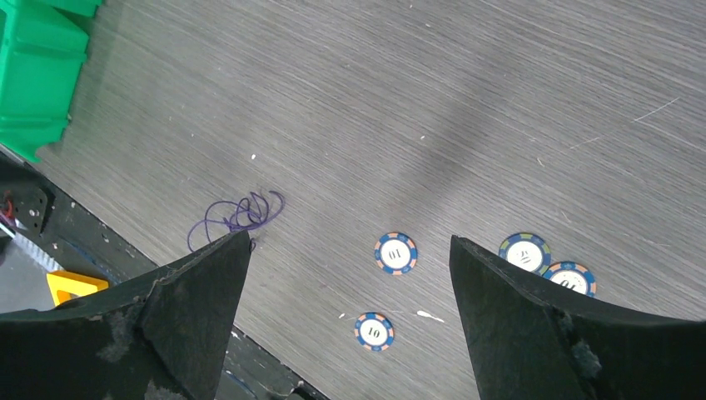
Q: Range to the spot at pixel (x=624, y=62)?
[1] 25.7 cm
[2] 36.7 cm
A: [1]
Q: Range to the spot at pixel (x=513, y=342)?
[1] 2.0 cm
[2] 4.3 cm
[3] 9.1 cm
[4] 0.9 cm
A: [3]
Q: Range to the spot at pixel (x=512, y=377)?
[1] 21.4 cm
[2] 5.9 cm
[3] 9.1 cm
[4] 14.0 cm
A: [3]
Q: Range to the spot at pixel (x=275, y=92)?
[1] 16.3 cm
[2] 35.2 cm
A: [2]
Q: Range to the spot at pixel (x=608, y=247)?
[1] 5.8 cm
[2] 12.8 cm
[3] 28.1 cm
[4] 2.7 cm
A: [3]
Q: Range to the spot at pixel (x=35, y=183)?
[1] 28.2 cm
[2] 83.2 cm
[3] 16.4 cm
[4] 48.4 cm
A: [4]
